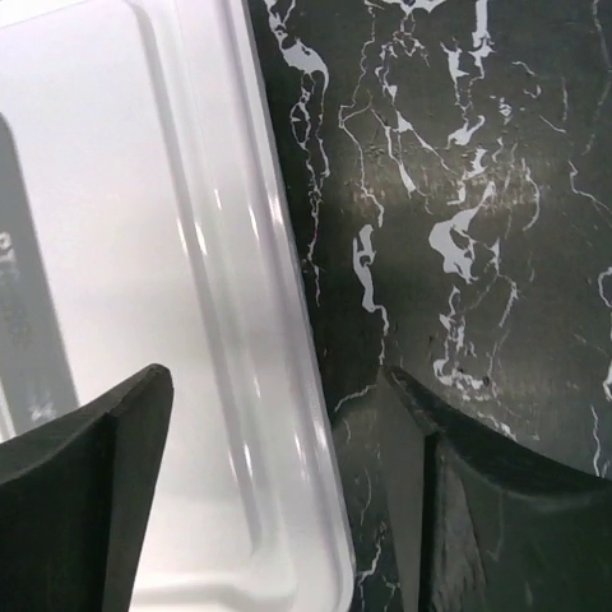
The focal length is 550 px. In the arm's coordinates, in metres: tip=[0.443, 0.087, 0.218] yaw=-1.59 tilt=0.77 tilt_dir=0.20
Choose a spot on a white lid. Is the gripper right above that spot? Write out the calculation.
White lid: pixel (145, 232)
Going straight down, the gripper lands at: (304, 343)
Gap right in the image ≈ -0.055 m
Gap up in the image ≈ 0.040 m
Image right, in the arm's axes = (cos(yaw), sin(yaw)) = (cos(-1.59), sin(-1.59)) = (-0.019, -1.000)
Image up, in the arm's axes = (-sin(yaw), cos(yaw)) = (1.000, -0.019)
Move = gap right * image right + gap up * image up = -0.055 * (-0.019, -1.000) + 0.040 * (1.000, -0.019) = (0.041, 0.054) m
Goal = tip + move = (0.443, 0.087) + (0.041, 0.054) = (0.484, 0.141) m
Length of the move = sqrt(0.041^2 + 0.054^2) = 0.068 m
Lined up (within 0.02 m)? 0.068 >= 0.02, so no
